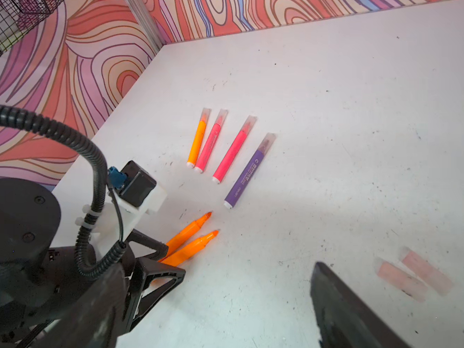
Q1. State the lateral offset of the orange pen at (198, 243) with respect to the gripper tips. Answer in inches. No need to be exact. Write numbers in words.
A1. Left by one inch.

Q2. Moving forward 5 inches along where it's aimed, does the hand stay short of the orange pen at (198, 243)? Return a boolean.
A2. True

Q3. Which way should I jog the tool to line it up with the pale translucent pen cap at (223, 111), left or right?
A3. Right.

Q4. How far would the fingers have to move in a straight line to touch the purple pen at (240, 185) in inches? No need to be exact. Write numbers in words.
A4. Eleven inches.

Q5. What's the approach-axis offset to the pale translucent pen cap at (223, 111) from the fingertips in inches? No need to be exact. Write numbers in words.
A5. Sixteen inches.

